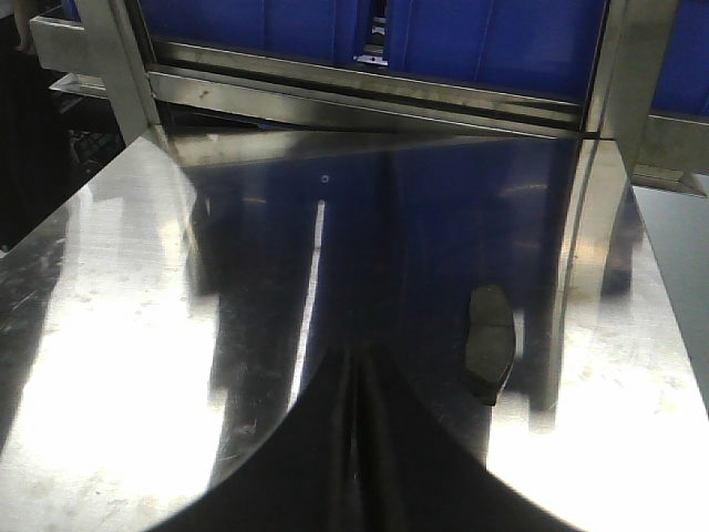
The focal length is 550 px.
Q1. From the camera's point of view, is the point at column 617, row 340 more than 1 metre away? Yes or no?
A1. No

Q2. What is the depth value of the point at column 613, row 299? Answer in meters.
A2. 0.447 metres

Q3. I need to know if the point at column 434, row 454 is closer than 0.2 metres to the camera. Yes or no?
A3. Yes

